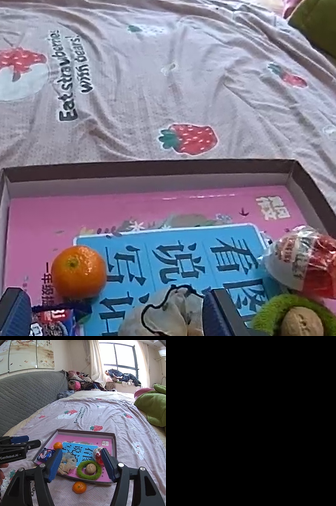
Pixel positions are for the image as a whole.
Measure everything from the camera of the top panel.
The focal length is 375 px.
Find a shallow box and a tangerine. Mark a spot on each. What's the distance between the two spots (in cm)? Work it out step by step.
Shallow box: pixel (295, 209), depth ~ 35.3 cm
Tangerine: pixel (79, 272), depth ~ 25.6 cm
Difference across the image ~ 21.1 cm
Depth difference = 35.3 - 25.6 = 9.7 cm
Distance = sqrt(difference across the image**2 + depth difference**2) = sqrt(21.1**2 + 9.7**2) = 23.2 cm
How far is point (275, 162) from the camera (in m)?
0.367
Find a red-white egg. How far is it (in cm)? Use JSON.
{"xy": [311, 263], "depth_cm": 25.3}
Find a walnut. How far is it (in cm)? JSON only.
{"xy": [303, 329], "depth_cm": 23.2}
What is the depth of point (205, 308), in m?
0.116
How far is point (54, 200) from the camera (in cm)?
34.2
